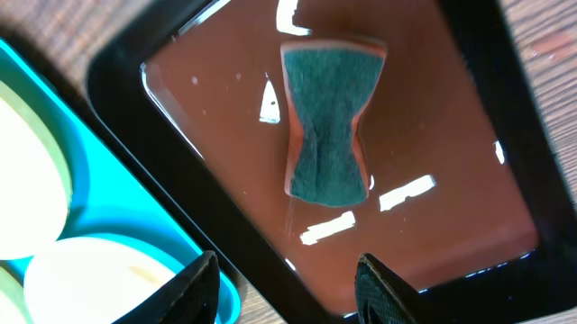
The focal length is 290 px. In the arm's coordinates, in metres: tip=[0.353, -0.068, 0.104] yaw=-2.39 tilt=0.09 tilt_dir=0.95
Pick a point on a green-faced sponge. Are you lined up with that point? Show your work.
Green-faced sponge: at (329, 135)
Going straight down, the gripper lands at: (299, 164)
Offset right in the picture ≈ 0.016 m
Offset up in the picture ≈ 0.018 m
Picture right, in the arm's axes = (cos(yaw), sin(yaw)) = (cos(-2.39), sin(-2.39)) = (-0.731, -0.683)
Picture up, in the arm's axes = (-sin(yaw), cos(yaw)) = (0.683, -0.731)
Move = offset right × picture right + offset up × picture up = 0.016 × (-0.731, -0.683) + 0.018 × (0.683, -0.731) = (0.001, -0.024) m
Goal = tip + move = (0.353, -0.068) + (0.001, -0.024) = (0.354, -0.092) m
Distance to move = √(0.001² + (-0.024)²) = 0.024 m
Lined up (within 0.02 m)? 0.024 ≥ 0.02, so no
